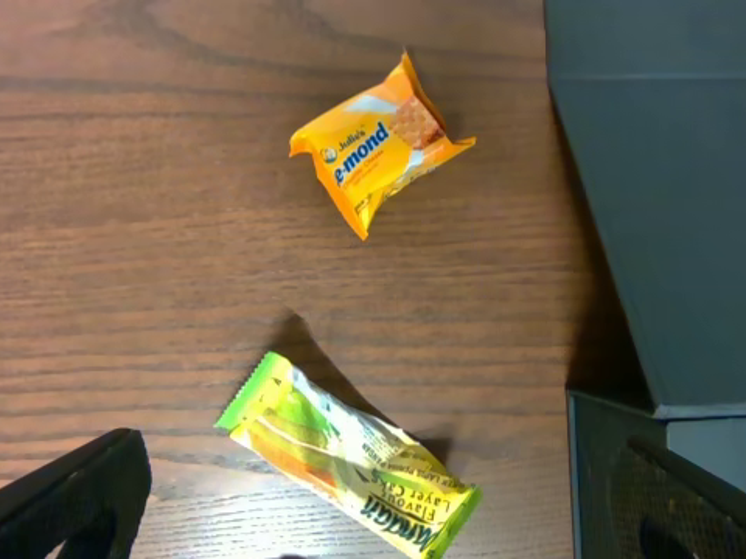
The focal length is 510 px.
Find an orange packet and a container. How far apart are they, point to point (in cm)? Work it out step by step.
Orange packet: at (379, 143), depth ≈ 23.7 cm
Container: at (715, 202), depth ≈ 22.6 cm
Difference across the image ≈ 15.4 cm
Depth difference = 23.7 − 22.6 = 1.1 cm
Straight-line distance = √(difference across the image² + depth difference²) = √(15.4² + 1.1²) = 15.4 cm
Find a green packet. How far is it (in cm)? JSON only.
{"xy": [347, 465], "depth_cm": 23.3}
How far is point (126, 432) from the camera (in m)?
0.09
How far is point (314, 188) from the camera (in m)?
0.26
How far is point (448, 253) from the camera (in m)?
0.26
